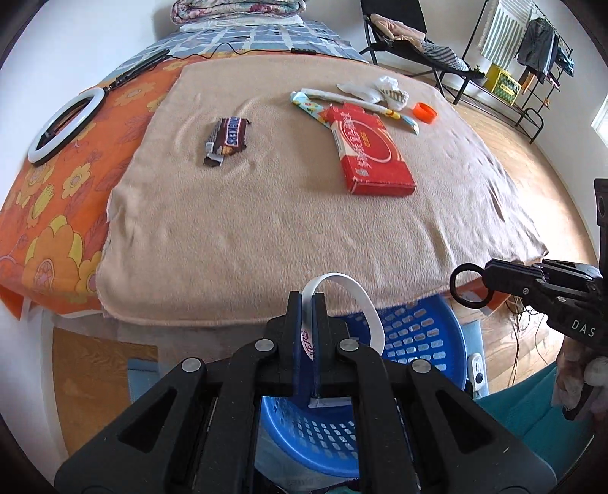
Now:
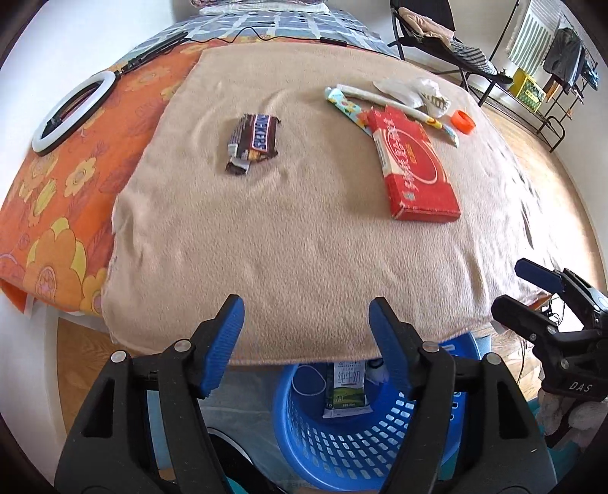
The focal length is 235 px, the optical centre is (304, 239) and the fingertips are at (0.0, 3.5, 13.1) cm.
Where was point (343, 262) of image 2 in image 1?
[304, 231]
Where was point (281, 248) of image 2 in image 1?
[250, 221]
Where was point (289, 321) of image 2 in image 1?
[257, 280]
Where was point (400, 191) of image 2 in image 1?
[353, 168]
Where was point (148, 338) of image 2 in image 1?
[138, 307]
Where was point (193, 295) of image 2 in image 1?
[176, 264]
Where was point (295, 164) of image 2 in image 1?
[262, 156]
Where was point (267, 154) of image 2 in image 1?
[238, 148]
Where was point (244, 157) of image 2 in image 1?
[219, 152]
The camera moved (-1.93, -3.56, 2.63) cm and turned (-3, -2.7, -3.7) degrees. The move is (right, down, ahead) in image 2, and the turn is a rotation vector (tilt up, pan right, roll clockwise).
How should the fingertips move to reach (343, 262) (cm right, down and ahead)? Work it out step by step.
Match in image 1: (304, 231)
Lens distortion: small
Without the rotation = (304, 231) rotated by (3, 2.7, 3.7) degrees = (316, 219)
Shift in y = 219 - 262 = -43 px
Pixels from centre = 219 - 239 = -20 px
Depth = (focal length * move down - pixels from centre * move ahead) / shift = (235 * (-3.56) - (-20) * 2.63) / (-43) = (-836.6 - (-52.6)) / (-43) = -784 / (-43) = 18.2 cm
Right of the camera = (x - centre x) * depth / focal length = (343 - 304) * 18.2 / 235 = 3.0 cm
Down from the camera = (y - centre y) * depth / focal length = (262 - 239) * 18.2 / 235 = 1.8 cm
From the fingertips = (right, down, depth) - fingertips = (3.0, 1.8, 18.2) - (0.0, 3.5, 13.1) = (3.0, -1.7, 5.1) cm
If I closed now, would that point be between the fingertips? no
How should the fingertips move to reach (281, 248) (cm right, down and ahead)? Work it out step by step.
Match in image 1: (250, 221)
Lens distortion: small
Without the rotation = (250, 221) rotated by (3, 2.7, 3.7) degrees = (263, 206)
Shift in y = 206 - 248 = -42 px
Pixels from centre = 206 - 239 = -33 px
Depth = (focal length * move down - pixels from centre * move ahead) / shift = (235 * (-3.56) - (-33) * 2.63) / (-42) = (-836.6 - (-86.79)) / (-42) = -749.81 / (-42) = 17.9 cm
Right of the camera = (x - centre x) * depth / focal length = (281 - 304) * 17.9 / 235 = -1.8 cm
Down from the camera = (y - centre y) * depth / focal length = (248 - 239) * 17.9 / 235 = 0.7 cm
From the fingertips = (right, down, depth) - fingertips = (-1.8, 0.7, 17.9) - (0.0, 3.5, 13.1) = (-1.8, -2.8, 4.8) cm
If I closed now, would that point be between the fingertips? no
